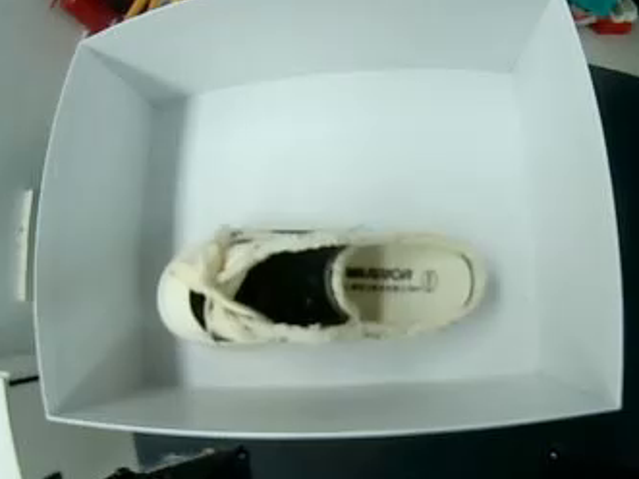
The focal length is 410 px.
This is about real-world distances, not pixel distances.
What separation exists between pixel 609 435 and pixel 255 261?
35.1cm

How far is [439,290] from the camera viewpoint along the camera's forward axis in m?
0.298

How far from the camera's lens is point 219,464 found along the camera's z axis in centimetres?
8.9

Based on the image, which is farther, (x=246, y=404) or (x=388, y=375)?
(x=388, y=375)

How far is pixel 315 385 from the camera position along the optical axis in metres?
0.335

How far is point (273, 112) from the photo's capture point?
384 mm

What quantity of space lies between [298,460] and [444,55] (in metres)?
0.391

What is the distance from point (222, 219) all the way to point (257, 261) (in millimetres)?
109

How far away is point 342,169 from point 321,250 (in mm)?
109

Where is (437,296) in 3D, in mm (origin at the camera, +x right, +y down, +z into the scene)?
(89, 42, 297)

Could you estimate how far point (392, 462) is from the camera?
0.311 meters

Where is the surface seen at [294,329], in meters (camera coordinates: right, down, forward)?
(-0.016, 0.054, 0.247)

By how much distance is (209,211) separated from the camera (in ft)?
1.242

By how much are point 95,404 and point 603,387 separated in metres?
0.373

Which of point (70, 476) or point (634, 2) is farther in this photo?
point (634, 2)

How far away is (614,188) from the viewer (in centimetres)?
31.6

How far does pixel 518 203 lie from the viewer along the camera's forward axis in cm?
32.9

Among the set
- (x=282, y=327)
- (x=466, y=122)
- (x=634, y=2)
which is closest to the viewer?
(x=282, y=327)

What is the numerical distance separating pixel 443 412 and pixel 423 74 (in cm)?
30.4

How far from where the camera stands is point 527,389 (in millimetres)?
242

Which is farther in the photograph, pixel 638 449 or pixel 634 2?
pixel 634 2

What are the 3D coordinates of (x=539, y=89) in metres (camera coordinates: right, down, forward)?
(0.169, -0.130, 0.282)

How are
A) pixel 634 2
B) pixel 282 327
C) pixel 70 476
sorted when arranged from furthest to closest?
pixel 634 2 → pixel 70 476 → pixel 282 327
